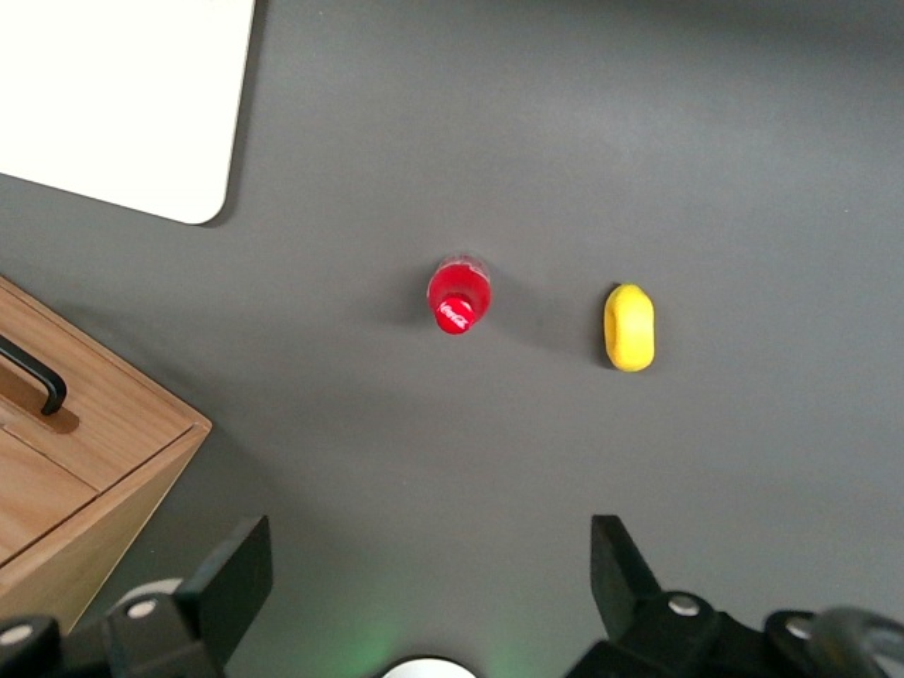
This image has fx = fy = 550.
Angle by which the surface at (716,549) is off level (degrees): 0
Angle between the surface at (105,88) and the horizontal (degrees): 1
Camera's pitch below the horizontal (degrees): 76
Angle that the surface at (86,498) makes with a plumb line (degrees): 1
